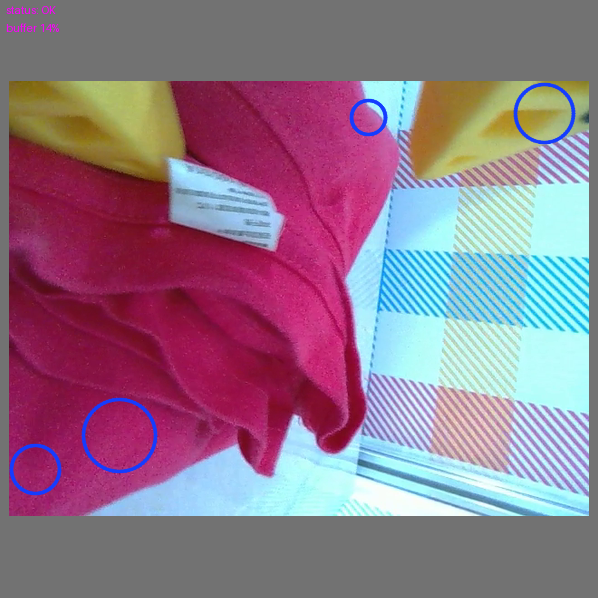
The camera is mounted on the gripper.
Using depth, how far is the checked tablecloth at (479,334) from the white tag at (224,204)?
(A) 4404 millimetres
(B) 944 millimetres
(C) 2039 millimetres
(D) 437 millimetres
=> (D)
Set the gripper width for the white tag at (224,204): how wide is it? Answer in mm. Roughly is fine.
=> 13 millimetres
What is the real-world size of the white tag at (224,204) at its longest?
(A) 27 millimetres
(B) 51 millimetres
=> (A)
